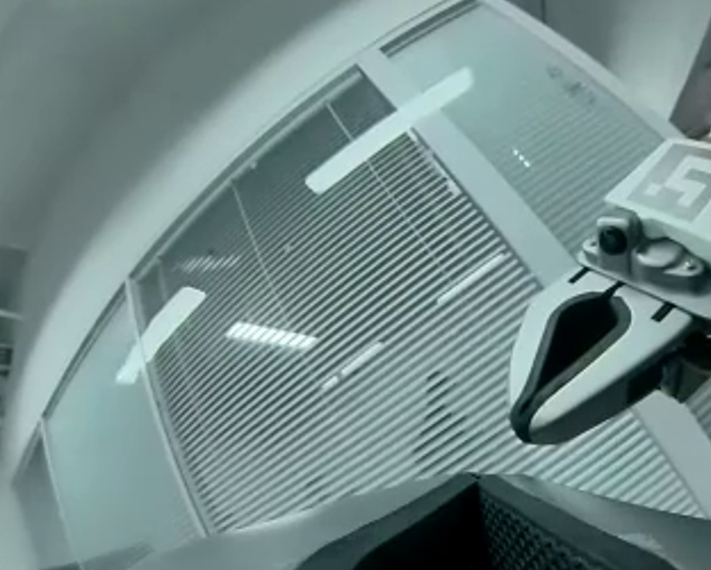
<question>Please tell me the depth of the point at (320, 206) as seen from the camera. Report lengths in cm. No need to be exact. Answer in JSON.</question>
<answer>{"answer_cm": 110}</answer>
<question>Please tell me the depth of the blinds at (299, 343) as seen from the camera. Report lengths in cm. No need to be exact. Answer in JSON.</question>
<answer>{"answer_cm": 101}</answer>
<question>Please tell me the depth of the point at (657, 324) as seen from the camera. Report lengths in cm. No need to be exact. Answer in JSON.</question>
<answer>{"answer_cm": 12}</answer>
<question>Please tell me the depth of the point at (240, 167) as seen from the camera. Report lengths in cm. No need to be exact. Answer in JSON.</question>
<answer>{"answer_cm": 134}</answer>
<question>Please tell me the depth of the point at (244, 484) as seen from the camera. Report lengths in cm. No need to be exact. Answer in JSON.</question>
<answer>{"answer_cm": 100}</answer>
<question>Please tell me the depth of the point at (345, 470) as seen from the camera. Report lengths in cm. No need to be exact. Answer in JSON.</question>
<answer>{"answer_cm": 85}</answer>
